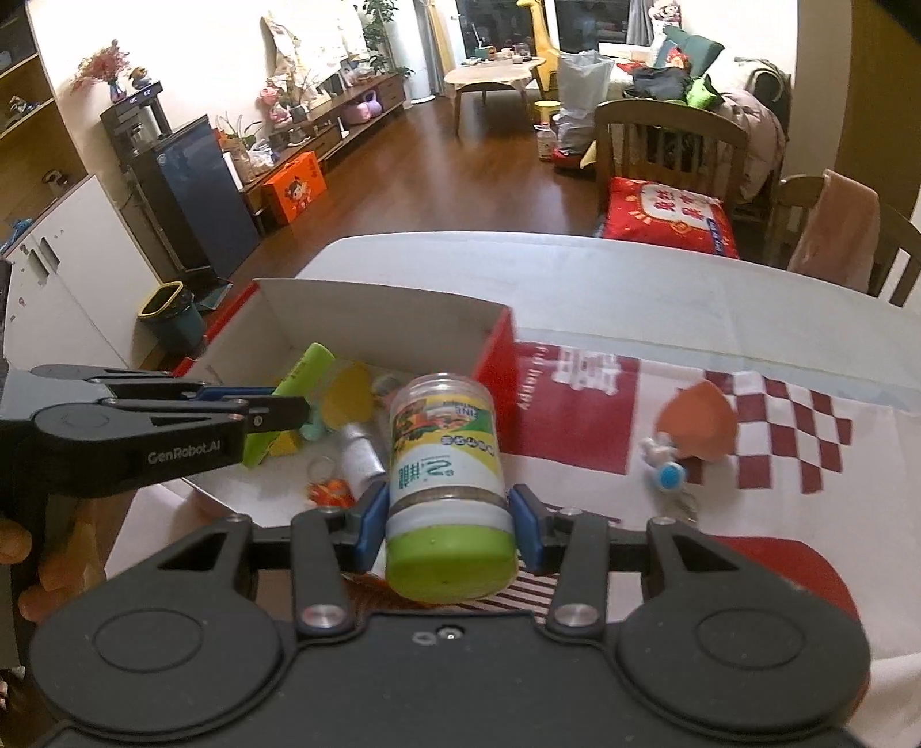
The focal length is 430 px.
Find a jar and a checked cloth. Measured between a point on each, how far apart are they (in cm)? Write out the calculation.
Jar: at (443, 477), depth ≈ 12.2 cm
Checked cloth: at (776, 426), depth ≈ 30.0 cm
Offset across the image ≈ 29.0 cm
Depth offset = 30.0 − 12.2 = 17.8 cm
Distance = √(offset across the image² + depth offset²) = √(29.0² + 17.8²) = 34.0 cm
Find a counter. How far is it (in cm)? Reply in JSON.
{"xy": [575, 270], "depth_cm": 48.6}
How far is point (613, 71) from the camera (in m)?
1.746
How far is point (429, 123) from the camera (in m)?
3.226
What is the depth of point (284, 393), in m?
0.213
